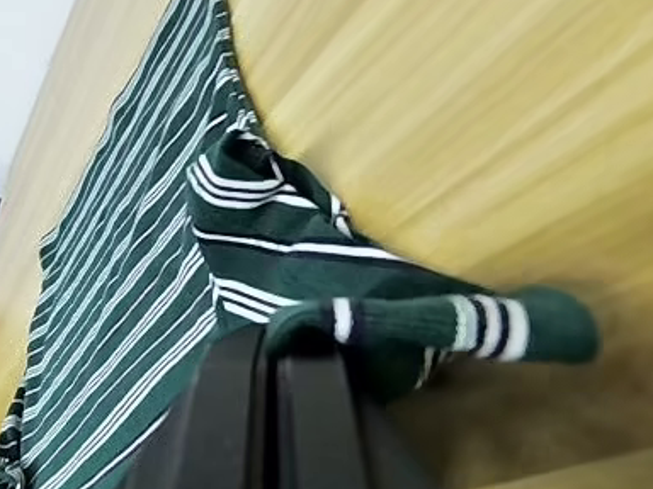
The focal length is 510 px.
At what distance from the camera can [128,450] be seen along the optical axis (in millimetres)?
195

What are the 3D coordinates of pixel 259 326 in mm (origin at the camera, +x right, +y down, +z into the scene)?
(-12, 15, 94)

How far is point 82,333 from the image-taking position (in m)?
0.30

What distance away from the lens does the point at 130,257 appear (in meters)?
0.26

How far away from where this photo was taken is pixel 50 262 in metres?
0.42

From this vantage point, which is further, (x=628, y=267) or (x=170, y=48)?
(x=170, y=48)

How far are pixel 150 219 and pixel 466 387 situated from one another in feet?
0.64

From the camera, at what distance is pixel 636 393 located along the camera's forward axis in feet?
0.25

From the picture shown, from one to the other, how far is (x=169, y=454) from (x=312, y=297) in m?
0.06

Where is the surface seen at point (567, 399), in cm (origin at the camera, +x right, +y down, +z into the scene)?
(3.7, 2.4, 8.3)

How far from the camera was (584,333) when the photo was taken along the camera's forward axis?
0.08 meters

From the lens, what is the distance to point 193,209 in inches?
6.19

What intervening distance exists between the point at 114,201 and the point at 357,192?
22.7 centimetres

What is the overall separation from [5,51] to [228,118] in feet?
3.17

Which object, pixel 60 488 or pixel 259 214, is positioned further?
pixel 60 488

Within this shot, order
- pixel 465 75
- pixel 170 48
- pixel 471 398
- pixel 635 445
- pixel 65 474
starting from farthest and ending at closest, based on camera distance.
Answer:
1. pixel 170 48
2. pixel 65 474
3. pixel 465 75
4. pixel 471 398
5. pixel 635 445

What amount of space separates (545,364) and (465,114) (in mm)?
57

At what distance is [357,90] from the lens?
0.494 ft

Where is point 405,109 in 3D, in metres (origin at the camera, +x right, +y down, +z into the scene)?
(0.019, -0.033, 0.133)

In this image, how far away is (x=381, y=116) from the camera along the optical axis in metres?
0.14

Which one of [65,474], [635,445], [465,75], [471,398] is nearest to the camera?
[635,445]

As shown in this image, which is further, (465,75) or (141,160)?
(141,160)

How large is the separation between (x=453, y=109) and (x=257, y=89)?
103mm
